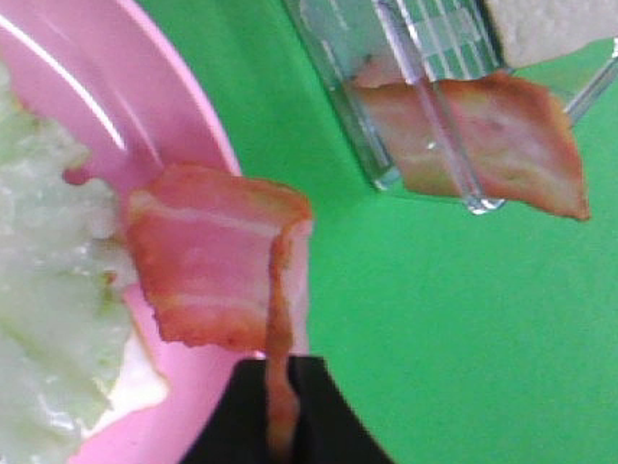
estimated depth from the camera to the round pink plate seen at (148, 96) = 186 millimetres.
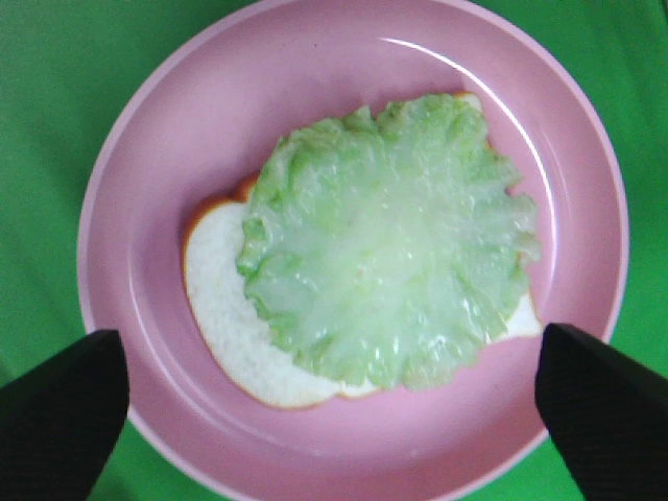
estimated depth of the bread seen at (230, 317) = 194 millimetres.
